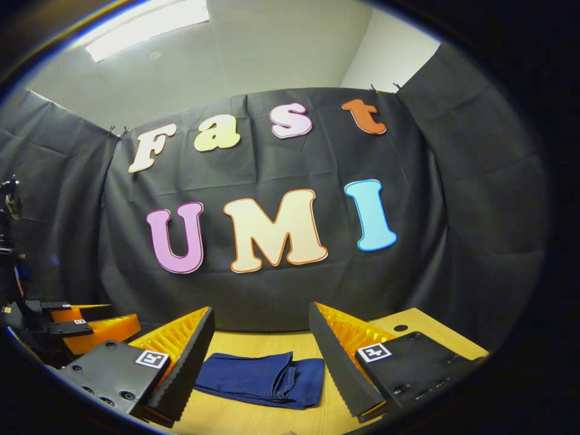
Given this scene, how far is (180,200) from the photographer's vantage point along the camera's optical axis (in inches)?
28.47

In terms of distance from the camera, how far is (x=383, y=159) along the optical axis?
763mm

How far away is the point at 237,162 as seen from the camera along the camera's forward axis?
2.528 ft

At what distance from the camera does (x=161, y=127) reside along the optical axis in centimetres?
85.4

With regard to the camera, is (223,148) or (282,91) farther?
(282,91)

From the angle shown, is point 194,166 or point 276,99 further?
point 276,99

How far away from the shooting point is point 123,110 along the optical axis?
3.694 feet

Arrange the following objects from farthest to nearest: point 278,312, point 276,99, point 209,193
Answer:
point 276,99
point 209,193
point 278,312

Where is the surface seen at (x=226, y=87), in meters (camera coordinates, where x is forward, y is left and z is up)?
(1.435, 0.563, 1.507)

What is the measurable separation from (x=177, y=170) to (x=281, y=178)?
49.1 cm

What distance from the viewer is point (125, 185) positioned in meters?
0.736

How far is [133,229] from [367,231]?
1.029 metres

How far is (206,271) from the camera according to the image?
66.3 cm

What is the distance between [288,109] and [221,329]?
4.057ft

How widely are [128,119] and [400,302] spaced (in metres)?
2.871

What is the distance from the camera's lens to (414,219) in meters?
0.697

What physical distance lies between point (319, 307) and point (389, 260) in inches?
25.80

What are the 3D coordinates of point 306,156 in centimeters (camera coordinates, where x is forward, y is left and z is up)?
(78.1, -7.7, 29.5)

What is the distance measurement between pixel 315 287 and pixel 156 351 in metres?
0.654

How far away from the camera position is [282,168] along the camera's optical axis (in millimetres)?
763

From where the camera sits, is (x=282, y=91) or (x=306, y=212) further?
(x=282, y=91)

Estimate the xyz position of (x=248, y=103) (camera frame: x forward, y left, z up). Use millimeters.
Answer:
(885, 206, 736)

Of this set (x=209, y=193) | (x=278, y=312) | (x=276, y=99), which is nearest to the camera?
(x=278, y=312)
